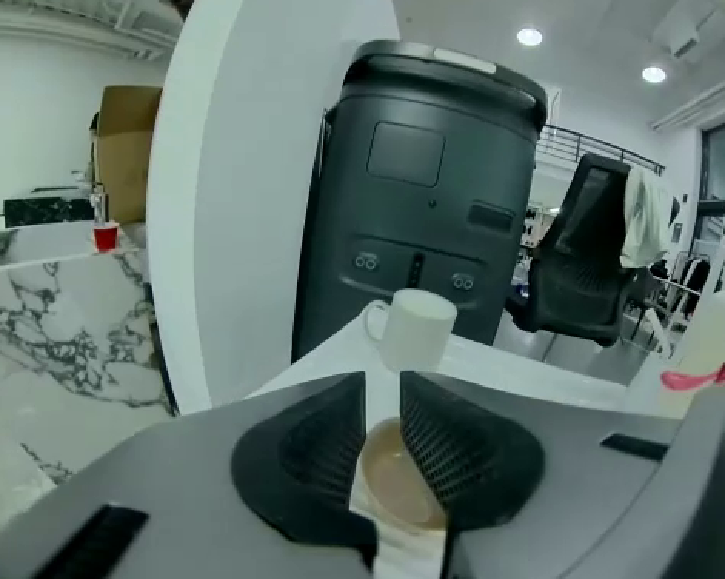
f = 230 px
please estimate depth for point (293, 103)
A. 33.0 cm
B. 10.2 cm
C. 15.1 cm
D. 22.3 cm
=> A. 33.0 cm
Give me the range from the camera to point (340, 176).
A. 49.8 cm
B. 23.7 cm
C. 11.3 cm
=> A. 49.8 cm
camera to point (481, 291) distance pls
A. 53.5 cm
B. 26.1 cm
=> A. 53.5 cm
Which would the camera see as farther away: point (511, 200) or point (174, 327)?
A. point (511, 200)
B. point (174, 327)
=> A. point (511, 200)
Assess if point (507, 261) is at a larger distance from the camera than point (216, 350).
A. Yes
B. No
=> A. Yes
If you measured straight from point (216, 350) to point (481, 291) with a ruler, what would you get?
A. 58.6 cm
B. 30.0 cm
=> A. 58.6 cm
